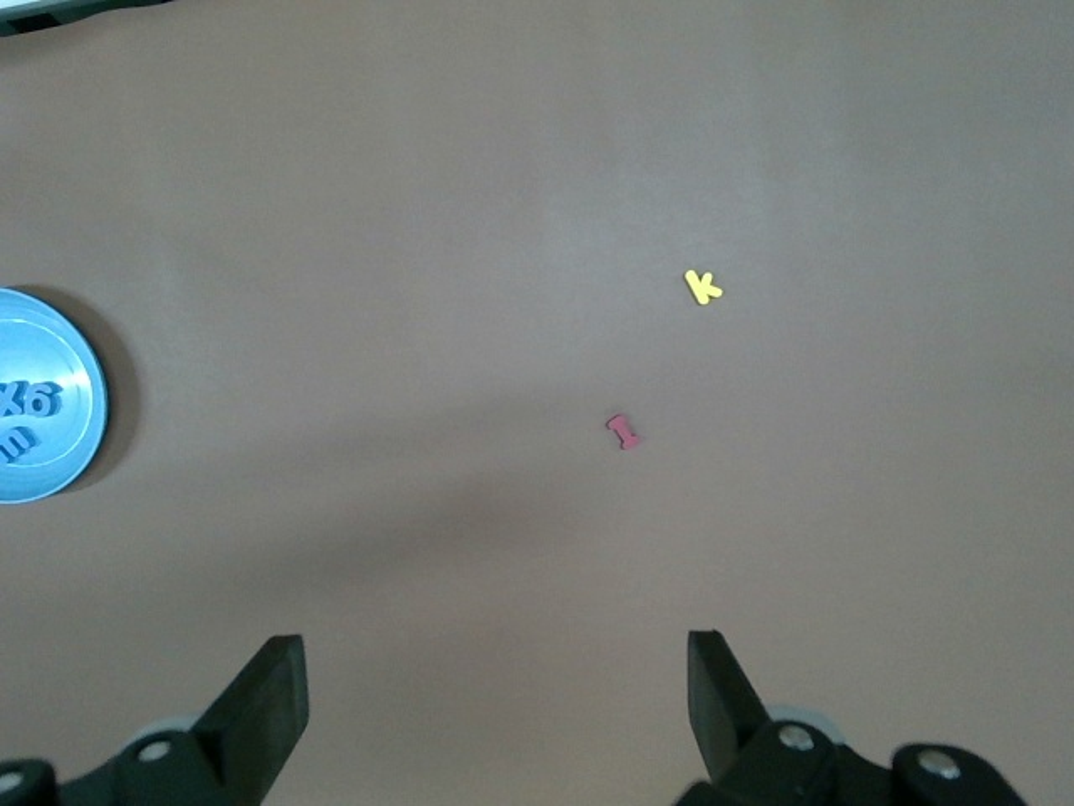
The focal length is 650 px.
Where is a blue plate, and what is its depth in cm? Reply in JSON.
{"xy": [54, 395], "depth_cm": 60.0}
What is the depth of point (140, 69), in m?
0.568
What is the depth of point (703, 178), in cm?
57.3
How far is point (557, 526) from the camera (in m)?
0.615
